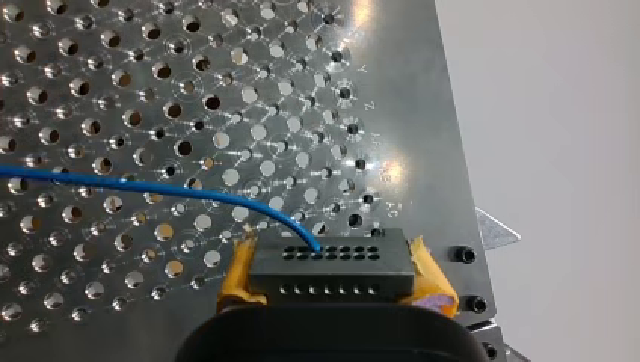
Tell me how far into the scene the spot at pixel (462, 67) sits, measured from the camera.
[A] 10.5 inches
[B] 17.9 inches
A
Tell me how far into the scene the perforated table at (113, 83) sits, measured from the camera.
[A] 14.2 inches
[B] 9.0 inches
B
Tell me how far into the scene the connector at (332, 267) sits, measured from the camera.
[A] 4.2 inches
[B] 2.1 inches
A
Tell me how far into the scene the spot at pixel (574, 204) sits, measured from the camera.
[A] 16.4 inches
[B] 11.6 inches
B
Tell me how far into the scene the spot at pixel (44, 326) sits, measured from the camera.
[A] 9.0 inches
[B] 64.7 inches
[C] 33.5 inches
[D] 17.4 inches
A
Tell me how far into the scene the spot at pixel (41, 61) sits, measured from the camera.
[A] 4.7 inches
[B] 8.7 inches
B
